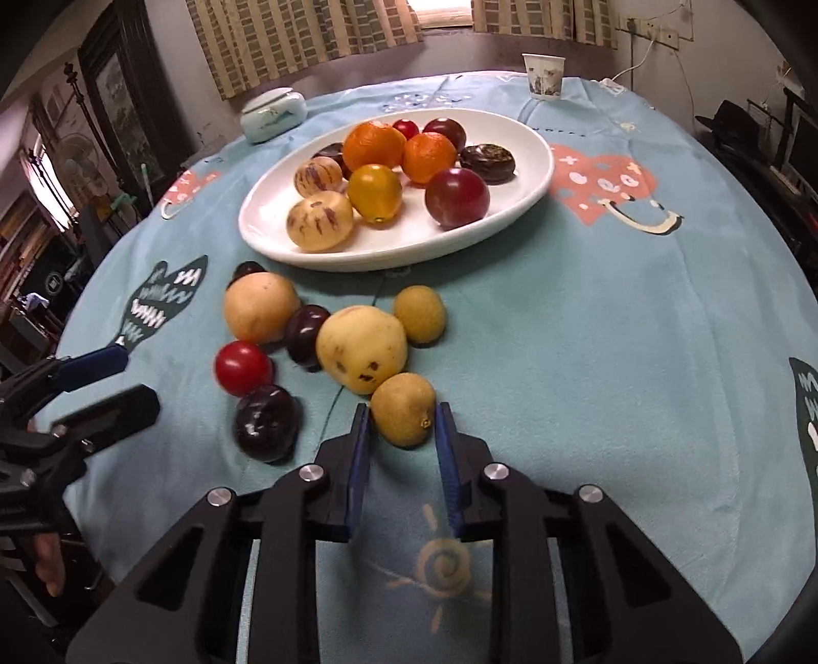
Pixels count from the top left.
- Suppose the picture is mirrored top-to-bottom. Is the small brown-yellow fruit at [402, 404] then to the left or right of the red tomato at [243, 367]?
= right
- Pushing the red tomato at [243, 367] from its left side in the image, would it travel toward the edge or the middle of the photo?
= the middle
